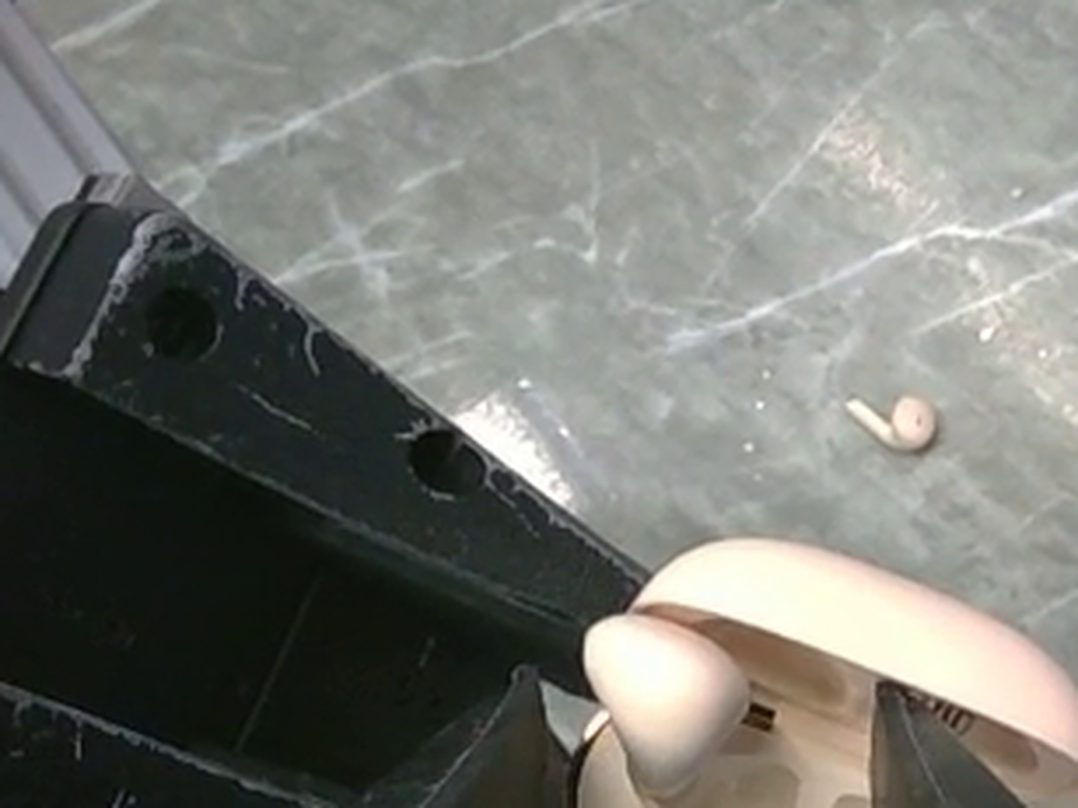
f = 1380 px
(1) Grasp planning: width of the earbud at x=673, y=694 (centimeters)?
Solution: 1.4 cm
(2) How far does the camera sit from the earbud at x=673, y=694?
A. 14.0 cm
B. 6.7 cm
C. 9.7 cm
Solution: A.
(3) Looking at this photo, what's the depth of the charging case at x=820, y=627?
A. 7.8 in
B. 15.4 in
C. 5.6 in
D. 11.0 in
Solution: C.
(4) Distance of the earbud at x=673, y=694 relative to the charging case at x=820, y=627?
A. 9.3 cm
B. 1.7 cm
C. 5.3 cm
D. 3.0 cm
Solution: B.
